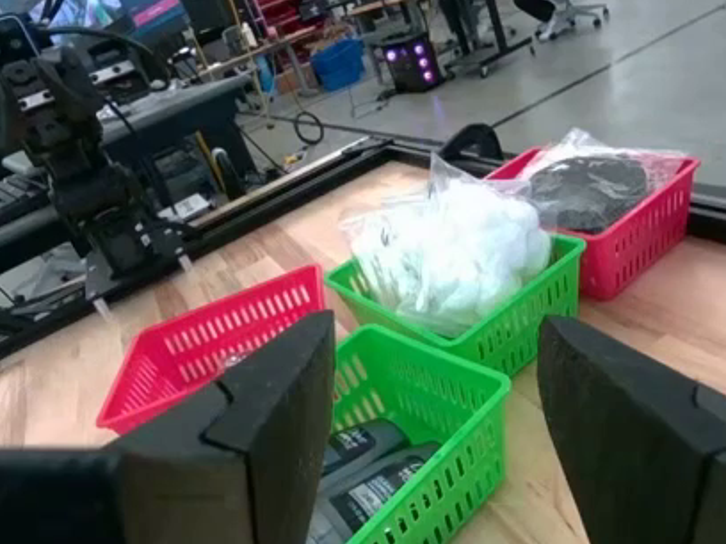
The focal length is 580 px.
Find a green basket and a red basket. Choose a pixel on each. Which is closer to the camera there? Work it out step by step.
Green basket: pixel (403, 383), depth ≈ 32.6 cm
Red basket: pixel (180, 349), depth ≈ 44.7 cm
Comparison: 32.6 < 44.7
Closer to the camera: green basket
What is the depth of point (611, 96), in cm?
346.1
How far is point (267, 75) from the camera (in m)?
5.332
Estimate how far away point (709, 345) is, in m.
0.312
